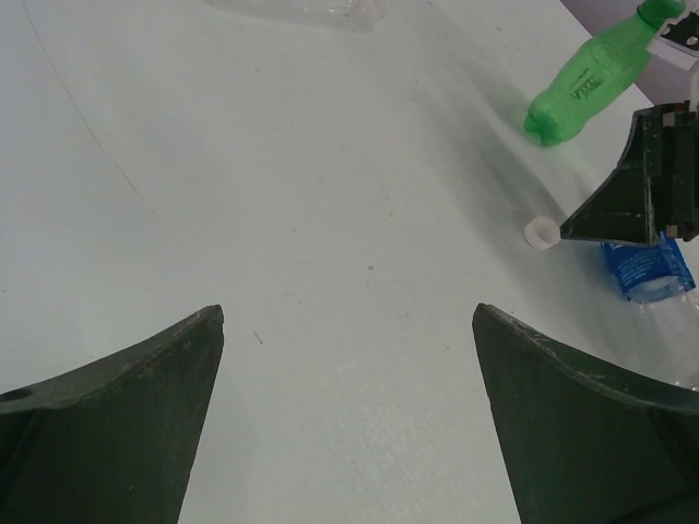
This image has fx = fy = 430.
Q1. Sliding the white cap at (542, 234) straight sideways out of the frame, which way is the longer trip, left or right?
A1. left

Q2. In a horizontally flipped copy of this photo, is the green cap at (653, 16) to the right or left of the white cap at (542, 234)?
A2. left

Q3. Counting everything to the gripper's right as seen by the camera, is the green bottle at (613, 59) one of the things counted?
A3. yes

Q4. If a plan requires the green cap at (653, 16) to be left of the gripper in the camera view, is that requirement met?
A4. no

Q5. Once the picture is rotated 180 degrees, which would have the larger top-origin y pixel value, the green bottle at (613, 59) or the white cap at (542, 234)?
A5. the green bottle

